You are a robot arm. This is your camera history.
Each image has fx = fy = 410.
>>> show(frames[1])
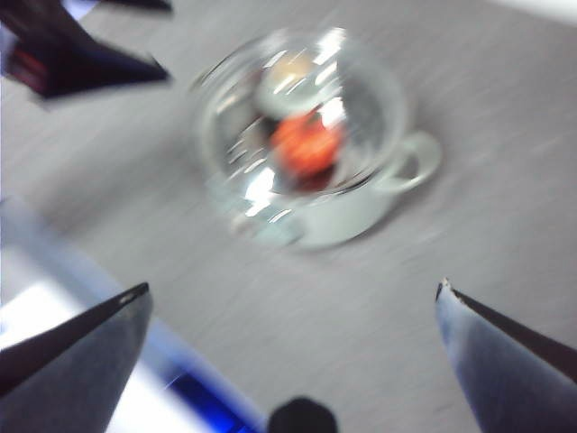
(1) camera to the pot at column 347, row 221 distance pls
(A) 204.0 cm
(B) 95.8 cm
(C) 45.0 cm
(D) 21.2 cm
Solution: (C) 45.0 cm
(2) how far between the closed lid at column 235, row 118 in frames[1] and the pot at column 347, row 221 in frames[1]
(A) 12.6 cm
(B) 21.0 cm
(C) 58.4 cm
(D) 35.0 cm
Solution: (B) 21.0 cm
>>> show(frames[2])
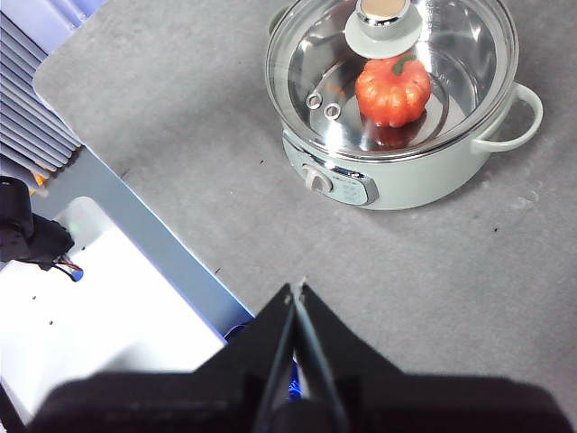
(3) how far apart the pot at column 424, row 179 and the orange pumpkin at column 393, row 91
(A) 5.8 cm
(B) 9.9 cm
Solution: (B) 9.9 cm
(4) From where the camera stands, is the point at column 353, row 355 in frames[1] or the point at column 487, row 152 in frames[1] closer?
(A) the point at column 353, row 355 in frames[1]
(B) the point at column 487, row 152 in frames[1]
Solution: (A) the point at column 353, row 355 in frames[1]
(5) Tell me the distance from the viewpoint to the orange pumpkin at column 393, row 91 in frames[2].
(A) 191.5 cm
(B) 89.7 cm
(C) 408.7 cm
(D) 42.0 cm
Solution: (D) 42.0 cm
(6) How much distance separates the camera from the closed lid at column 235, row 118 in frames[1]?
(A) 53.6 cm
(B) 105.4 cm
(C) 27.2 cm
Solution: (A) 53.6 cm
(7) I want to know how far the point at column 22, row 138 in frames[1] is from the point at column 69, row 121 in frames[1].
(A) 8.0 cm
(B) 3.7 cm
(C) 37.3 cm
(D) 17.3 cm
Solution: (A) 8.0 cm
